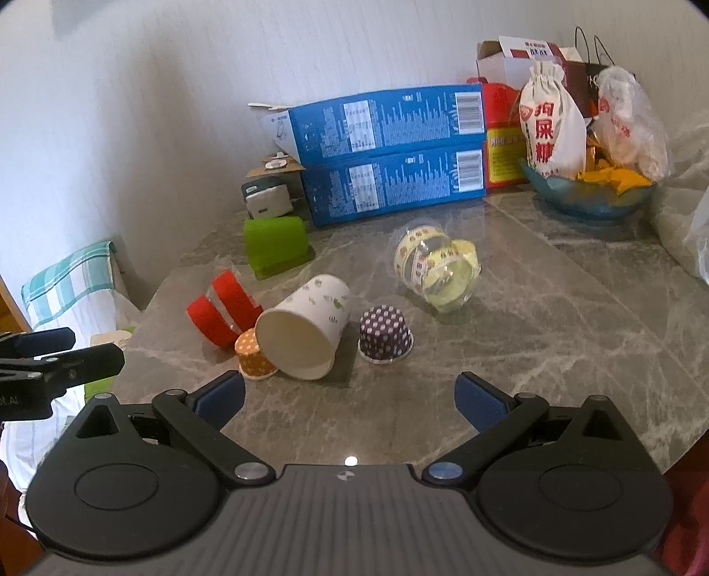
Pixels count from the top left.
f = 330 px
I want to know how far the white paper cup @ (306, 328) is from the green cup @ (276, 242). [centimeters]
22.4 centimeters.
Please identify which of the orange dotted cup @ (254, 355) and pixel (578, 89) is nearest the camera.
The orange dotted cup @ (254, 355).
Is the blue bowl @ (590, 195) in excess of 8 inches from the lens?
Yes.
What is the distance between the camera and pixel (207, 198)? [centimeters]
73.4 centimeters.
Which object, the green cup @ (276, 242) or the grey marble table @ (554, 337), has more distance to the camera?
The green cup.
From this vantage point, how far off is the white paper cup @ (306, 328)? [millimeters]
251 millimeters.
